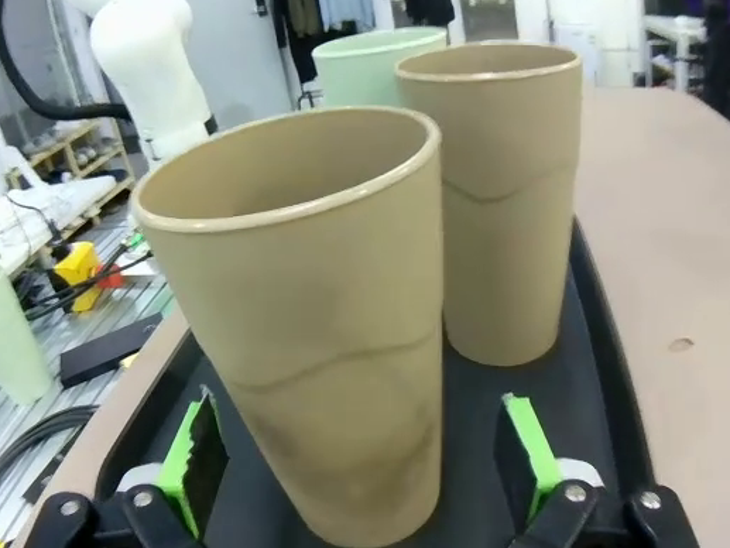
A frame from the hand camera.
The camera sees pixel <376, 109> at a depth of 159 millimeters.
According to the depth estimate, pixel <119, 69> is 541 millimeters from the camera.
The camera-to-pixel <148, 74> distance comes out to 568 millimeters.
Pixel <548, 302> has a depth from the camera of 249 millimeters.
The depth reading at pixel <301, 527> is 204 millimeters.
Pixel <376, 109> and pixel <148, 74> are 529 millimeters apart.
